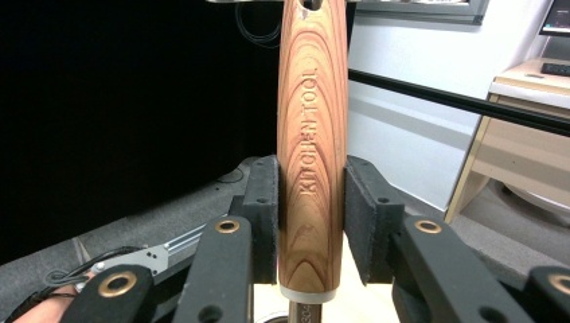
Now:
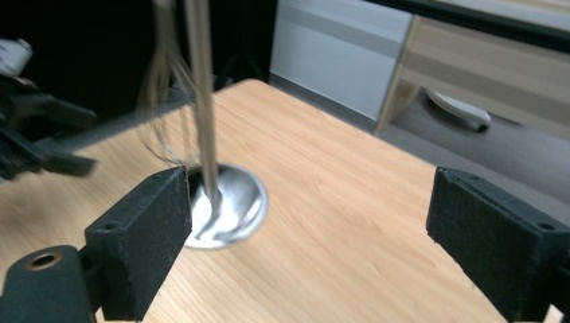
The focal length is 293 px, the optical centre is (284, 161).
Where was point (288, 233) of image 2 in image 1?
out of view
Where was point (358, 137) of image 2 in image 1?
hidden
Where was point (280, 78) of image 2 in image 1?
hidden
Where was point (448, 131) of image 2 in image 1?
[533, 226]
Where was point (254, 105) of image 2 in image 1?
hidden
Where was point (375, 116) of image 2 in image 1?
[443, 206]
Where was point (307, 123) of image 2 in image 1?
hidden
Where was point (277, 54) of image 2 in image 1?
hidden
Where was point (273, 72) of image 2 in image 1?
hidden
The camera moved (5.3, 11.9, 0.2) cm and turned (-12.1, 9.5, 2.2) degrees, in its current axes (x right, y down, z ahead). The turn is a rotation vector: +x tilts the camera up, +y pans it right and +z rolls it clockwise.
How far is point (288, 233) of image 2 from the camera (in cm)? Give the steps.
Same point in image 1: out of view, so can't triangulate
Estimated depth ≈ 36.3 cm
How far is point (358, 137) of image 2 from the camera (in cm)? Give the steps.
Same point in image 1: hidden, so can't triangulate
Estimated depth ≈ 52.8 cm
